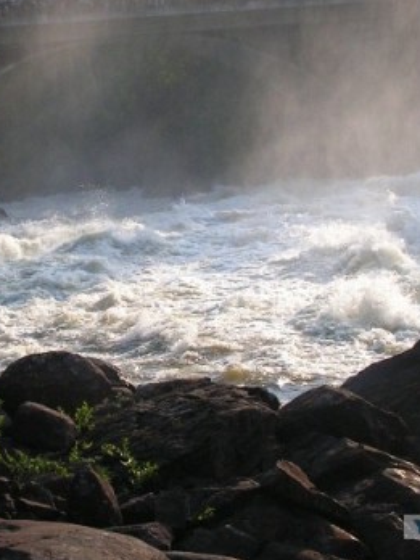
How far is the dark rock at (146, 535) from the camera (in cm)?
887.5
